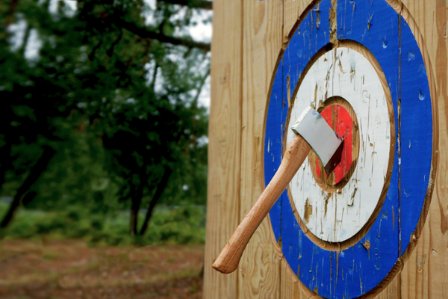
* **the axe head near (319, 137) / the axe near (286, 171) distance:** 0.4 ft
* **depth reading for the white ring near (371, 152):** 4.4 ft
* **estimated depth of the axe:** 4.4 ft
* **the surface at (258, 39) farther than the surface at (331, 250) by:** 1.1 ft
